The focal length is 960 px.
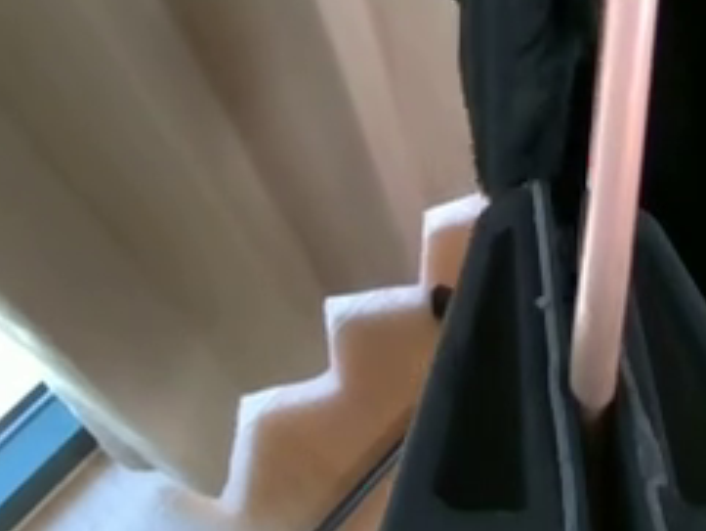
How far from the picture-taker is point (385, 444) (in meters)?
1.27

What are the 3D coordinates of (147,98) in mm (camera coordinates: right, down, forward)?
(-160, -133, 795)

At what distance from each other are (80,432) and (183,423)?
267 millimetres

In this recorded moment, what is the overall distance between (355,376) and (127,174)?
56.7 cm

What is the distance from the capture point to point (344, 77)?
91.5 centimetres

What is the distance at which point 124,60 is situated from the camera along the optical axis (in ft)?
2.51

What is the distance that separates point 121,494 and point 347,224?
519mm

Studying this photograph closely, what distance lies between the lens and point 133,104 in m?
0.79

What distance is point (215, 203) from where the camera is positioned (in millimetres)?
917

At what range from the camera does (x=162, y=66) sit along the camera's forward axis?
0.79 m

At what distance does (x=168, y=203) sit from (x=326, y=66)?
0.620 feet

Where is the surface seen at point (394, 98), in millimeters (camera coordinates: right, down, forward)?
(45, -173, 998)

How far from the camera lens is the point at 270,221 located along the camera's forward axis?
1.01 m

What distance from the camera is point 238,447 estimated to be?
4.335ft

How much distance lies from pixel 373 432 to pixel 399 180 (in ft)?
1.23

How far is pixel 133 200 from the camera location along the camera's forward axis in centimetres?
89.6

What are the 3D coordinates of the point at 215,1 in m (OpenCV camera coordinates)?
(-0.106, -0.209, 0.781)

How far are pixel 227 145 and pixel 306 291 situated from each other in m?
0.28
